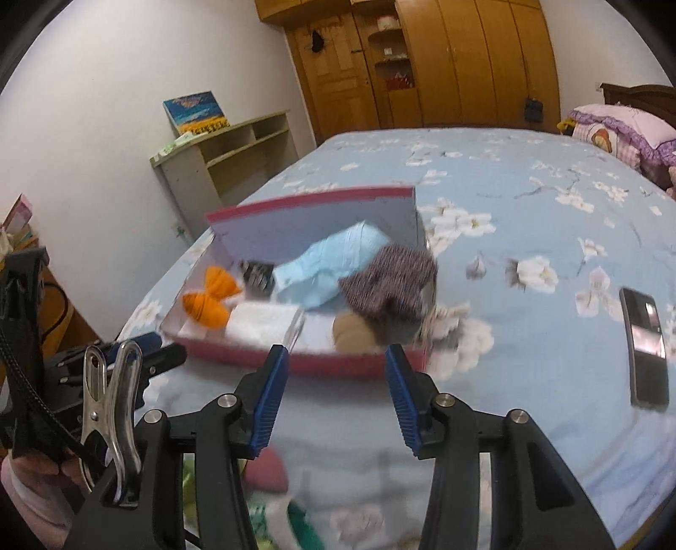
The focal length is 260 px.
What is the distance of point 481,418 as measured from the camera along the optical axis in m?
0.068

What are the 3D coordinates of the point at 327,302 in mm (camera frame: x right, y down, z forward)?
(-12, 19, 275)

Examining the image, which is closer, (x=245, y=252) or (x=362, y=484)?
(x=362, y=484)

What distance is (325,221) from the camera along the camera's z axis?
0.298 metres

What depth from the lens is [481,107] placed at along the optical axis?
187.6 cm

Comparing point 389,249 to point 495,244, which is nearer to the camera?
point 389,249

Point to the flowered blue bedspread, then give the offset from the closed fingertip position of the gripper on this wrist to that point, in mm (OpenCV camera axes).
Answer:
[527, 211], offset (315, -158, 210)

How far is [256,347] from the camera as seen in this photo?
195mm

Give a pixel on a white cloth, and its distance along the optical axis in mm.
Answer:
[262,321], 255 mm

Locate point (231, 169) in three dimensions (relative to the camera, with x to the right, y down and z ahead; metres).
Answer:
(-0.821, -0.881, 1.735)

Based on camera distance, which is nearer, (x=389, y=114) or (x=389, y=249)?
(x=389, y=249)

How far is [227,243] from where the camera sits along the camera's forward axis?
0.350 m

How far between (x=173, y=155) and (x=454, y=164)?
136.5cm

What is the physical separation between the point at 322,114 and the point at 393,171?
3093mm

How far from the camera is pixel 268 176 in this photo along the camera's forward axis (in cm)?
223.0

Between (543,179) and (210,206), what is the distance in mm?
1501

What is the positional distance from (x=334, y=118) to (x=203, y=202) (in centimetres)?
245.7

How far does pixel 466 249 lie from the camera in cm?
28.6

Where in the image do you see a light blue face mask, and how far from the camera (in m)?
[333,263], 0.255 m

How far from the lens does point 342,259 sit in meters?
0.253

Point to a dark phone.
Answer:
(644, 339)

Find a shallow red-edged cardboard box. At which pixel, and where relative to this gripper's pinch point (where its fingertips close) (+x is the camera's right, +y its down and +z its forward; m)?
(338, 363), offset (-0.001, 0.022, 0.059)
